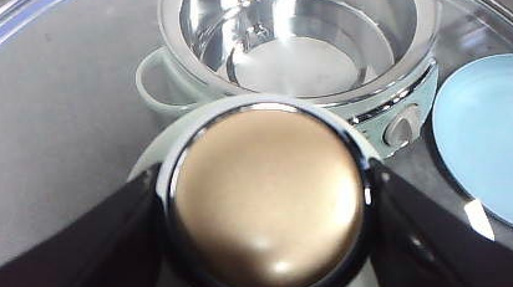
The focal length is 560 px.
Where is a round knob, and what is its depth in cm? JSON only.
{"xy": [269, 196], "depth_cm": 10.5}
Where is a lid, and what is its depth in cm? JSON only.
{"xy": [30, 122], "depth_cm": 56.7}
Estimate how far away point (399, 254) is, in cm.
10.1
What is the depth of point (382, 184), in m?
0.114
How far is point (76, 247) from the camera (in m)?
0.090
